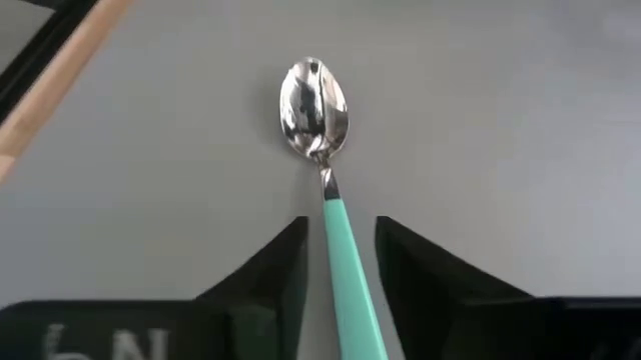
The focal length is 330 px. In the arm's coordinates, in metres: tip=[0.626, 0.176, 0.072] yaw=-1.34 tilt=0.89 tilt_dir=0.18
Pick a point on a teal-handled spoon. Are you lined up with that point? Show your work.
Teal-handled spoon: at (323, 150)
Going straight down, the gripper lands at: (335, 268)
Gap right in the picture ~ -0.006 m
Gap up in the picture ~ 0.060 m
Picture right, in the arm's axes = (cos(yaw), sin(yaw)) = (cos(-1.34), sin(-1.34)) = (0.229, -0.973)
Picture up, in the arm's axes = (-sin(yaw), cos(yaw)) = (0.973, 0.229)
Move = gap right * picture right + gap up * picture up = -0.006 * (0.229, -0.973) + 0.060 * (0.973, 0.229) = (0.057, 0.020) m
Goal = tip + move = (0.626, 0.176) + (0.057, 0.020) = (0.683, 0.196) m
Length of the move = sqrt(0.057**2 + 0.020**2) = 0.060 m
Lined up (within 0.02 m)? 0.060 >= 0.02, so no
